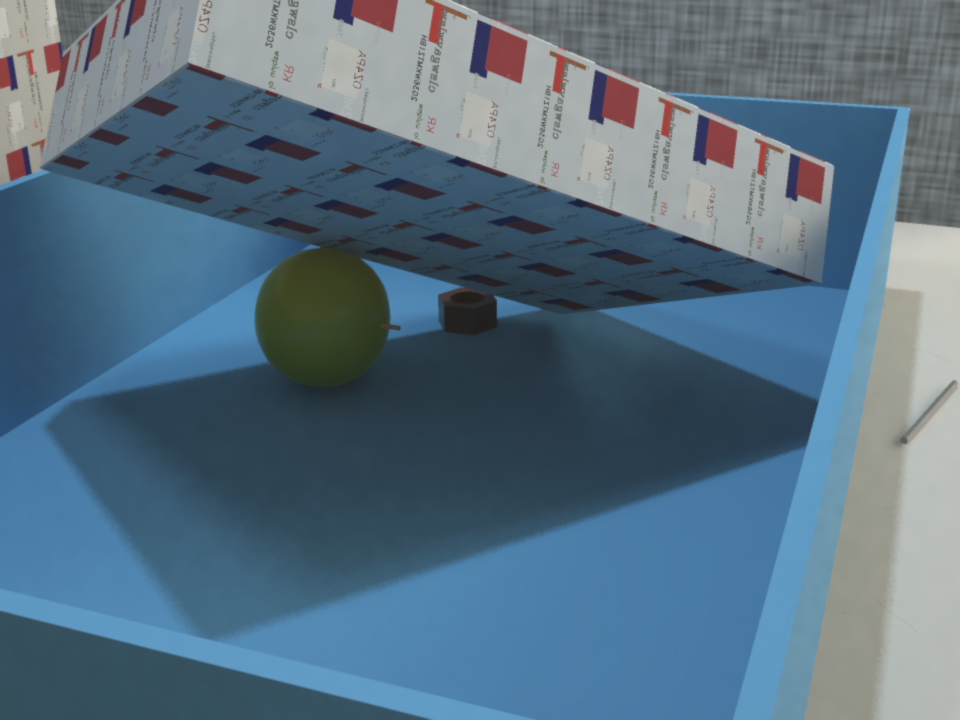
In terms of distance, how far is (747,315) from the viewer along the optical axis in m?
0.73

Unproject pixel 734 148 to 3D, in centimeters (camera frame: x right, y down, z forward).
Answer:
(11.2, -9.3, 52.6)

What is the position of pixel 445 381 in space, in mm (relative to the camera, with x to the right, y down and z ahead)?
(-19, 12, 642)

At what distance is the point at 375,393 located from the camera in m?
0.63

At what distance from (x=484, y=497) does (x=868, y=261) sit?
7.50 inches

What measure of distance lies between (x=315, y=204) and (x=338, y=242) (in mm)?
71

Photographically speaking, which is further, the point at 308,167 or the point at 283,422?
the point at 283,422

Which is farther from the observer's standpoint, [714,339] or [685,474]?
[714,339]

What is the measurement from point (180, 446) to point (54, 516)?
0.248 feet

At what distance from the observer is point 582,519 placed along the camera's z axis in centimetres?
51.1

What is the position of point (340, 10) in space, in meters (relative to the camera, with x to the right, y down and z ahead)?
(-0.049, -0.123, 0.421)

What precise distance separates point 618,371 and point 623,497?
13.6 centimetres

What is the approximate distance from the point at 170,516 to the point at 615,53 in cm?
65.1

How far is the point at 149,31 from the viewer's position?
438 millimetres

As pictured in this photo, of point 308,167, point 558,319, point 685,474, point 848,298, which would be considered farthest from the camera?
point 558,319

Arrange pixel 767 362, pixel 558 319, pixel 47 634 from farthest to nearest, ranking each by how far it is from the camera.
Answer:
pixel 558 319
pixel 767 362
pixel 47 634

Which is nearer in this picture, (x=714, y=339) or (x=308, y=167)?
(x=308, y=167)

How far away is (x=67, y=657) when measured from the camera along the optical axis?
0.832 feet

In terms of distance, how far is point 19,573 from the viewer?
1.565 ft

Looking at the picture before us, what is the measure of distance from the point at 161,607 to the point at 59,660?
205 mm

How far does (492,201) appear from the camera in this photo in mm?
496

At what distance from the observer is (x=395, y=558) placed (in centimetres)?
48.5

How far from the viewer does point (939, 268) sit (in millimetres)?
811
